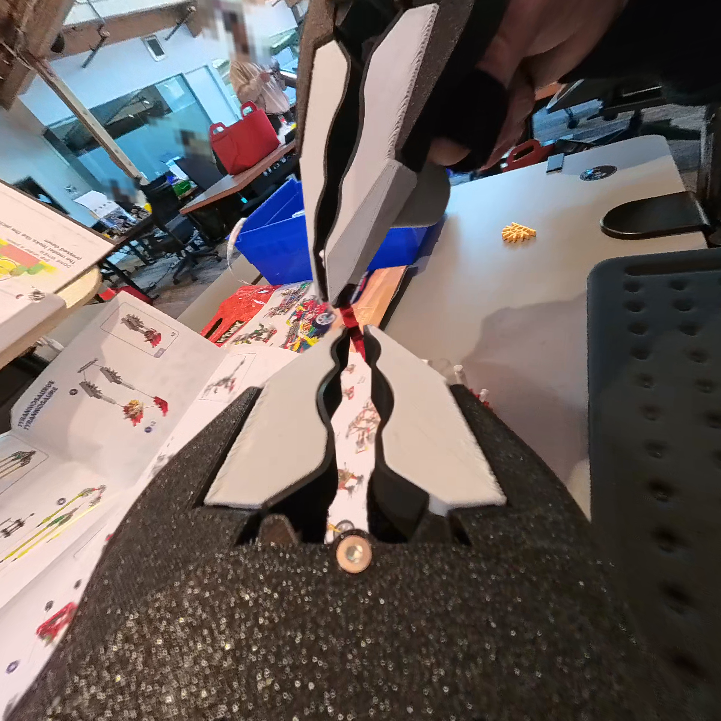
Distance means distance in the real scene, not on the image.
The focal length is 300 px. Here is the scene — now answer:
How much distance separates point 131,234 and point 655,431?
430.5 cm

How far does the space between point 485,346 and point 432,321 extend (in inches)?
2.59

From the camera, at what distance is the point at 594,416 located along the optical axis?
7.16 inches

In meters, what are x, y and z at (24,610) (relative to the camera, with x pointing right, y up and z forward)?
(-0.276, -0.205, 0.249)

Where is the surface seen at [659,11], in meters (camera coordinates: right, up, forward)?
(0.123, 0.144, 0.125)

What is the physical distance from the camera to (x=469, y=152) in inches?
4.80

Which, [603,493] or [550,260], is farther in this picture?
[550,260]

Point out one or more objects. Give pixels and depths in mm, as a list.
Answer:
- yellow connector (518, 233): 344 mm
- blue bin (273, 242): 441 mm
- grey table (507, 312): 280 mm

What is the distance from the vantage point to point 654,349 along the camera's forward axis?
187mm

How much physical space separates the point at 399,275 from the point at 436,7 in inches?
10.82

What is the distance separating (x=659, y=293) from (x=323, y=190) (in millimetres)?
238

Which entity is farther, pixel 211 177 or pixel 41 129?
pixel 41 129

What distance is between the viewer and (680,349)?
0.181 metres

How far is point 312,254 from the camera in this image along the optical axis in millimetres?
141

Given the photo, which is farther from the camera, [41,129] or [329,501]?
[41,129]

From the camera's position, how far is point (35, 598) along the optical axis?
25.5 centimetres

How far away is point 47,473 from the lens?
30.7 centimetres

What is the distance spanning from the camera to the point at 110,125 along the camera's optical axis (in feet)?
16.303
